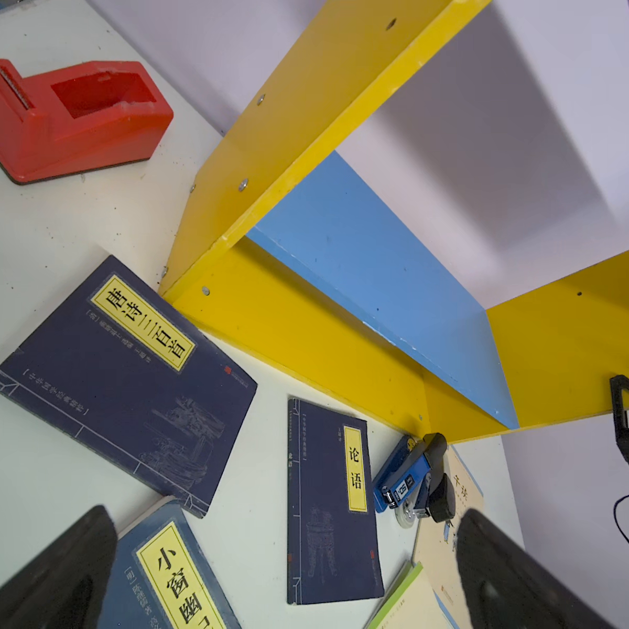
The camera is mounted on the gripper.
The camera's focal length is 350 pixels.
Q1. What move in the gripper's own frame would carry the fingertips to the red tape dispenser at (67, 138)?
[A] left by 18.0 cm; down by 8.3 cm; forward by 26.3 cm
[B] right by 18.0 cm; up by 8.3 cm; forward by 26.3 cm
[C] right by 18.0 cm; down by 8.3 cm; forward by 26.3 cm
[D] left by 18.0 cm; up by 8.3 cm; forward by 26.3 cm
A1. D

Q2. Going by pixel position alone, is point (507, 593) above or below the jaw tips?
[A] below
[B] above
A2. A

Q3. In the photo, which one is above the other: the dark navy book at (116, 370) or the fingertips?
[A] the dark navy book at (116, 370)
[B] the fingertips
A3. A

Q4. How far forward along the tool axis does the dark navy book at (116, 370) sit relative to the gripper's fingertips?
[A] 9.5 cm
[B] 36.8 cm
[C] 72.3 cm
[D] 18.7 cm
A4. D

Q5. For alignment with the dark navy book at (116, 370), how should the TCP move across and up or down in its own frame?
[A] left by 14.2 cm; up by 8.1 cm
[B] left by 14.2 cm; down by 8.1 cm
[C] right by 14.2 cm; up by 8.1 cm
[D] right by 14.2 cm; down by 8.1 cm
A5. B

